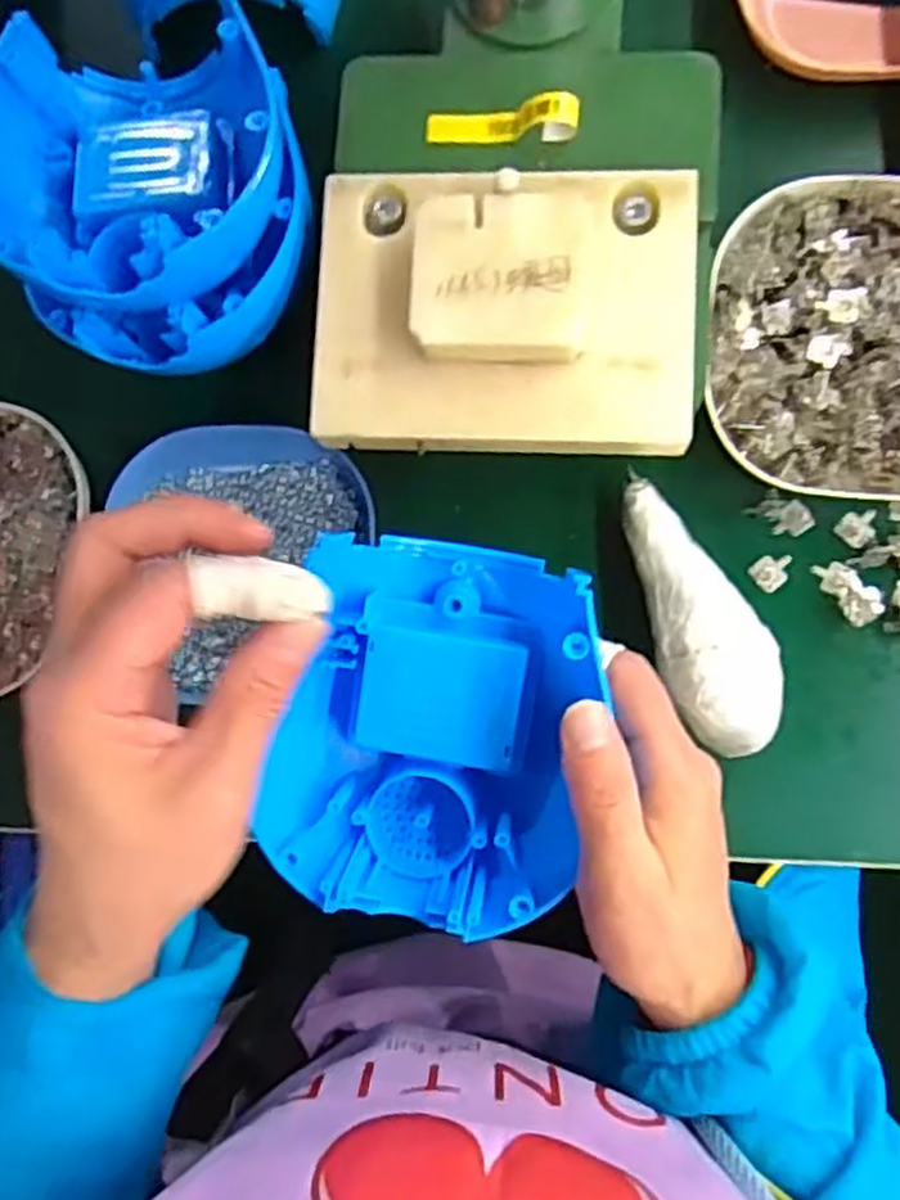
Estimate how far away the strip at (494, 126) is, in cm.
38.0
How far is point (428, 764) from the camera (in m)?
0.30
